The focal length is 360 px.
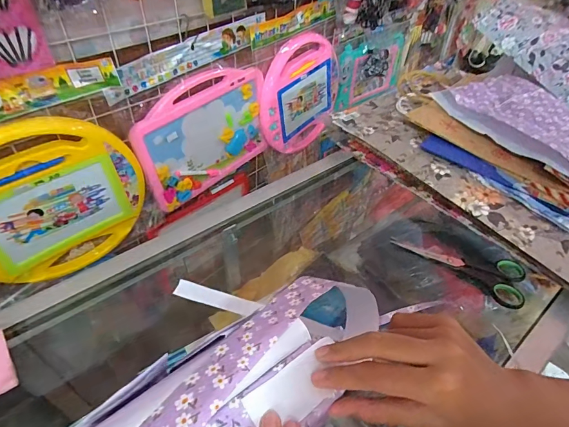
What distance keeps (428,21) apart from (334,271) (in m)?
1.431

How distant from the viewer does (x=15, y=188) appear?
530 millimetres

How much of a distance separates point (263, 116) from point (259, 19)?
0.194 meters

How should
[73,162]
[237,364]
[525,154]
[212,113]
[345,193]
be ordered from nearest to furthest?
[237,364] → [525,154] → [73,162] → [212,113] → [345,193]

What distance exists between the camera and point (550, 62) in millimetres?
608

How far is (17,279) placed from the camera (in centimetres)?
59.6

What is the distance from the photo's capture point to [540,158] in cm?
47.7

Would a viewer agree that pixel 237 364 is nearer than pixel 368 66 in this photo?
Yes

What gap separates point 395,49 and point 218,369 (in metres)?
1.052

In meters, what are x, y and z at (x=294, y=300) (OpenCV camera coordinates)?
(0.008, 0.068, 0.282)

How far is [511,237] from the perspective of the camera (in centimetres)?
43.1

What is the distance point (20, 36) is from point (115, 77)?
0.367 feet

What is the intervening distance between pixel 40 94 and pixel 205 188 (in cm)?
34.2

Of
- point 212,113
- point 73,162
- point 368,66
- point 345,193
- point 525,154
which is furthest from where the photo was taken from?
point 345,193

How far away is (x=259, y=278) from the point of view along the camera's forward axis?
0.601 m

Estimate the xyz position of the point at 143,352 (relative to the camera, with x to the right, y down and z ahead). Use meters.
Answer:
(-0.339, 0.335, 0.887)

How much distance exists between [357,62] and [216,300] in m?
0.803

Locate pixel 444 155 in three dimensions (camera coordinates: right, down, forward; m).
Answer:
(0.240, -0.087, 0.526)

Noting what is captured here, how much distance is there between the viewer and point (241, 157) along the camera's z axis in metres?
0.835

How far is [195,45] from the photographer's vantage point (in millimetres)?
624

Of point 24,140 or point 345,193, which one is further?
point 345,193

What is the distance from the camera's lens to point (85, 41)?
0.513 meters

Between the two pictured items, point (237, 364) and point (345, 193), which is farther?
point (345, 193)
